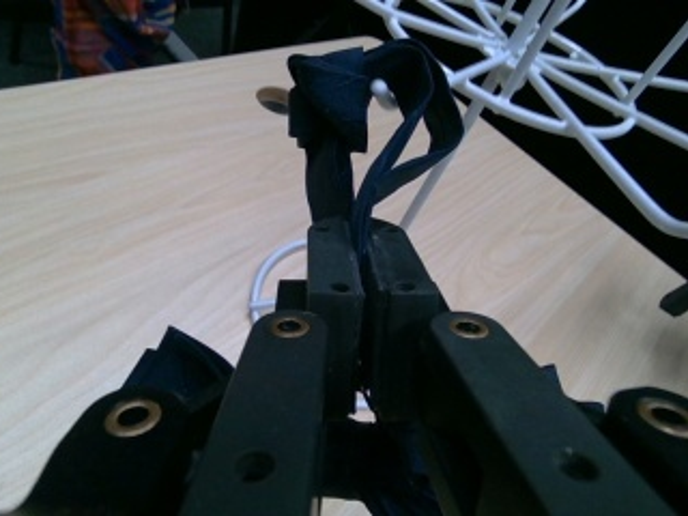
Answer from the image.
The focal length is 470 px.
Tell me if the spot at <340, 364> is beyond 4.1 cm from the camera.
Yep
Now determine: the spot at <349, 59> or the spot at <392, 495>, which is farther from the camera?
The spot at <349, 59>
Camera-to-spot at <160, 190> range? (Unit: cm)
34.7 cm
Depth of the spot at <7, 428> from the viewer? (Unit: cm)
21.8 cm
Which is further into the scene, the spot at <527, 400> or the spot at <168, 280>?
The spot at <168, 280>
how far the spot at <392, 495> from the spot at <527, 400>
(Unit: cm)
4.3 cm
